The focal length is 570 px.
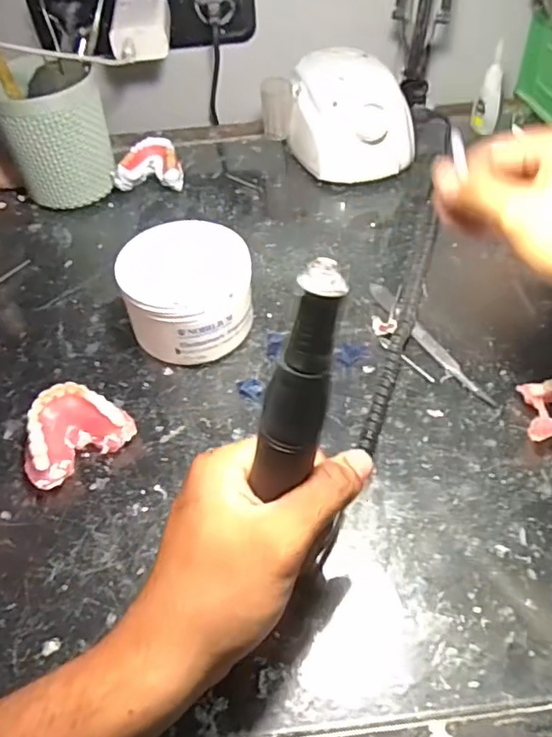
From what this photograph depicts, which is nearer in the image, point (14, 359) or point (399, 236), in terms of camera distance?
point (14, 359)

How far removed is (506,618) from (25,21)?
0.633 meters

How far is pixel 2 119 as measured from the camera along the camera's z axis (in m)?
0.466

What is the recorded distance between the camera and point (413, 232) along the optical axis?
501mm

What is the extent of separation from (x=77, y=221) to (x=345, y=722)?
0.465 meters

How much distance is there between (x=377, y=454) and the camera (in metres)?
0.359

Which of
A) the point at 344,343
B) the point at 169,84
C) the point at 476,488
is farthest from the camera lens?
the point at 169,84

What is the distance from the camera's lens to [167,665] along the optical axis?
22.3 centimetres

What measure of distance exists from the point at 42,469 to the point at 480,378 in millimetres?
291

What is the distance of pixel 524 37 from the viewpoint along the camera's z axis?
0.628 metres

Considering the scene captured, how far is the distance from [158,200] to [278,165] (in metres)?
0.128

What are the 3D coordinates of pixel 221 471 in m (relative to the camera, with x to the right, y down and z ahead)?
(-0.025, 0.046, 0.258)

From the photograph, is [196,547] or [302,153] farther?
[302,153]

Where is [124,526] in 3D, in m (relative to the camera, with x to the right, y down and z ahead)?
(-0.088, 0.092, 0.334)

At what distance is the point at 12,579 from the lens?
31.6 cm

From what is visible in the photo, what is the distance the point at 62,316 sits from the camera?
453 mm

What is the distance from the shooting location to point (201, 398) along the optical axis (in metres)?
0.394

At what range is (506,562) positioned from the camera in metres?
0.314

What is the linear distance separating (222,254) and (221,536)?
8.89 inches

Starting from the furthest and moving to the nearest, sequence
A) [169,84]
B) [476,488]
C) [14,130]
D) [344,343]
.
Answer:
[169,84] > [14,130] > [344,343] > [476,488]

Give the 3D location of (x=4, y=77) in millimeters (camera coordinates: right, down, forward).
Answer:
(-239, -257, 506)

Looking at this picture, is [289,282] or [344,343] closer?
[344,343]

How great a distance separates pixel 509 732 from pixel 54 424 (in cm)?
29.6
